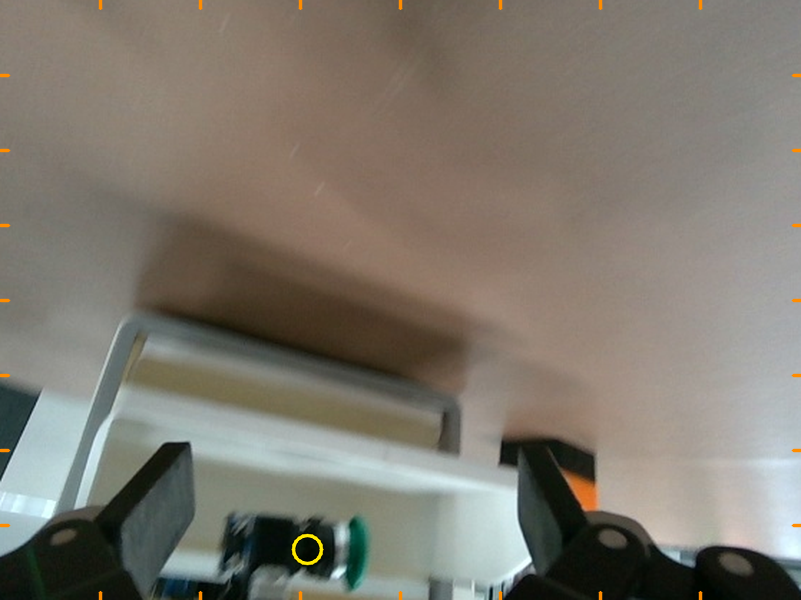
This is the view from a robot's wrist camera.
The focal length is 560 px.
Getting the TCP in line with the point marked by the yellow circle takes 37 mm to the left and 112 mm down.
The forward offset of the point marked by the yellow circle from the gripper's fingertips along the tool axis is 140 mm.
